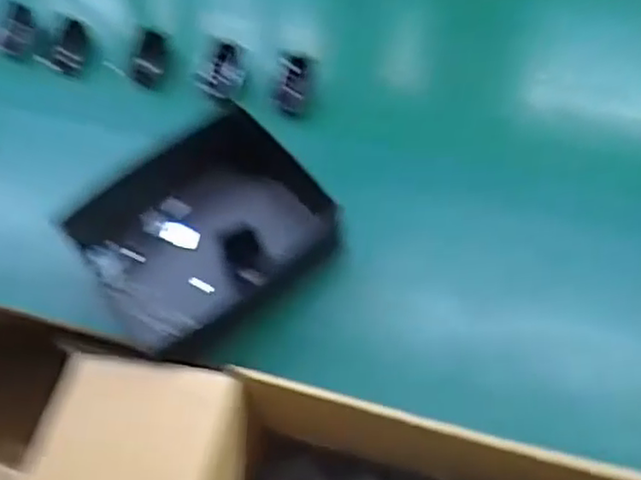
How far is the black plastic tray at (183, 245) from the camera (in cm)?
71.1
